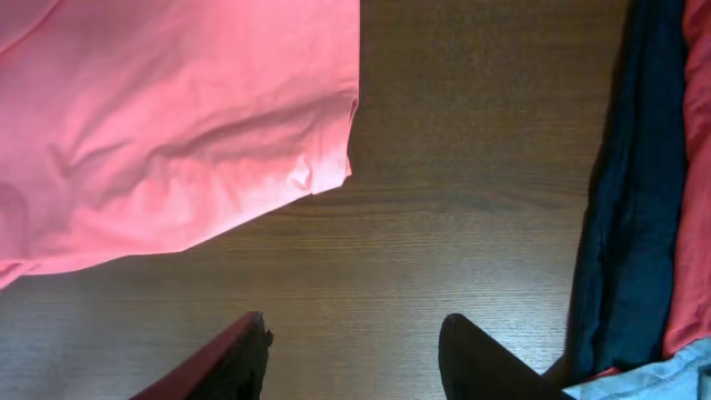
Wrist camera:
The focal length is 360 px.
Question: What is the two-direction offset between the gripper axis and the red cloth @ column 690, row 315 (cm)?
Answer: 26.9 centimetres to the right and 13.2 centimetres down

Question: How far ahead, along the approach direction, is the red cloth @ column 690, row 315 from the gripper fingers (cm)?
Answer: roughly 15.2 centimetres

